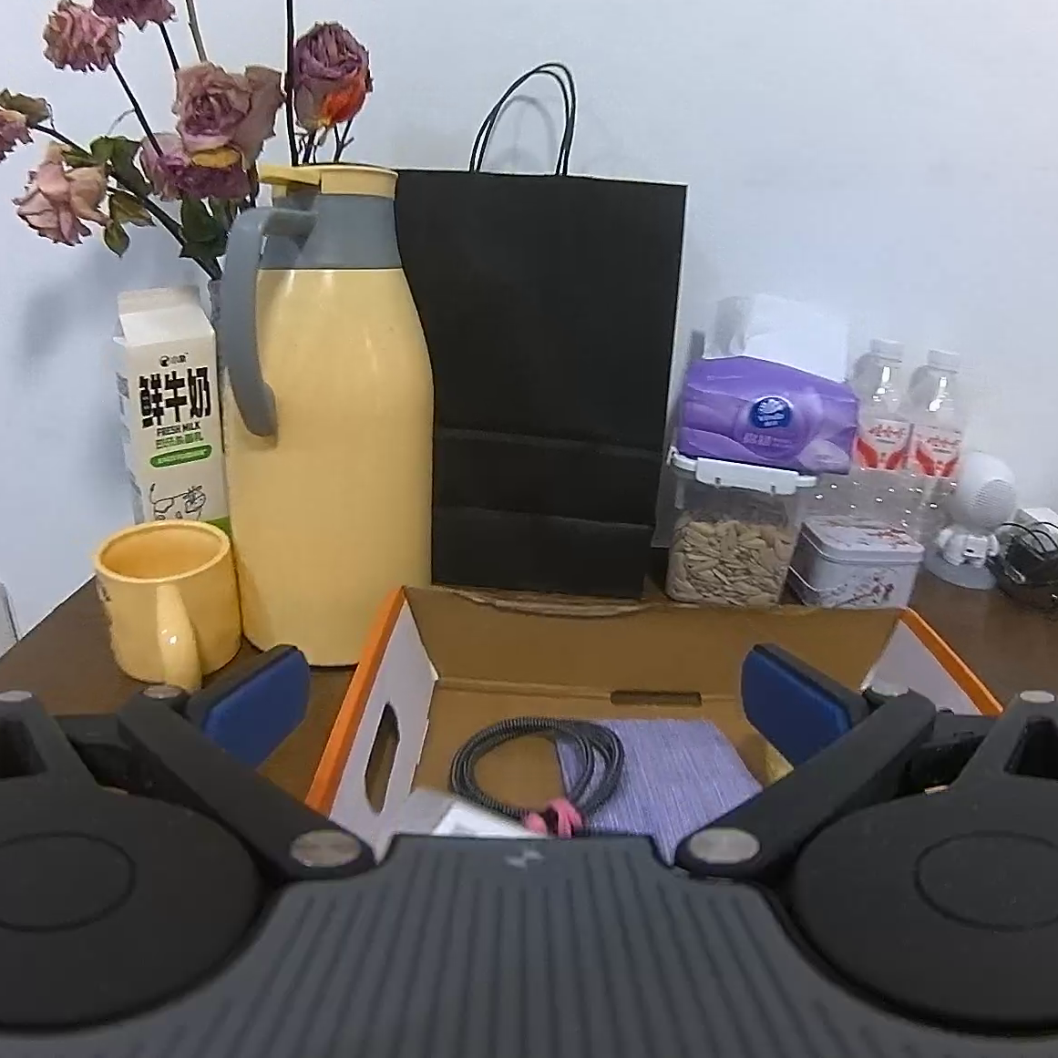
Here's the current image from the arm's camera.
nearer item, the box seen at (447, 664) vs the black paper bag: The box
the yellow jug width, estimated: 13.0 cm
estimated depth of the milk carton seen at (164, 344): 44.7 cm
